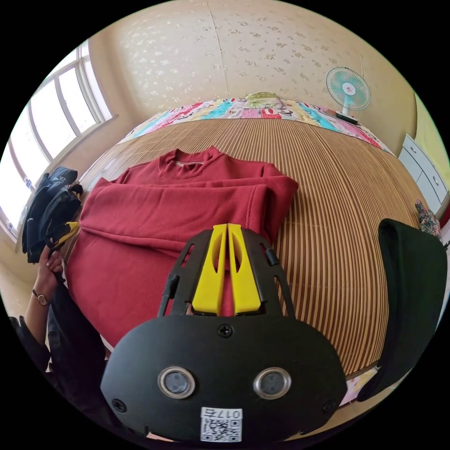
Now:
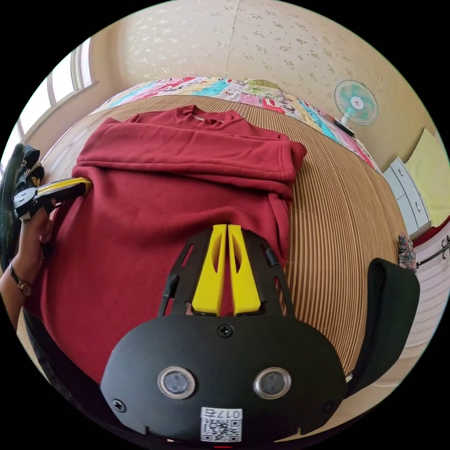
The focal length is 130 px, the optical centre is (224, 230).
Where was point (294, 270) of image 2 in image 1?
[281, 226]
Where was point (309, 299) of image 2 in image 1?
[302, 252]
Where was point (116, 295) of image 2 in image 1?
[141, 249]
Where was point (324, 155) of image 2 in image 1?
[318, 143]
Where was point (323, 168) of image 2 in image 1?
[315, 153]
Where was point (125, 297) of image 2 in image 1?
[147, 249]
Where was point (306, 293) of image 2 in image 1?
[297, 246]
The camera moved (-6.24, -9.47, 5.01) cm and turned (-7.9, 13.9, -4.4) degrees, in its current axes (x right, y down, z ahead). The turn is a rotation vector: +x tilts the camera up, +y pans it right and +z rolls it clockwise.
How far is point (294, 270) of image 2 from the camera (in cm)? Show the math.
In image 1: (281, 226)
Lens distortion: too large to triangulate
Depth by eye ≈ 18.3 cm
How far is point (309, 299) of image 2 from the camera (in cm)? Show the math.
In image 1: (302, 252)
Lens distortion: too large to triangulate
Depth by eye ≈ 16.7 cm
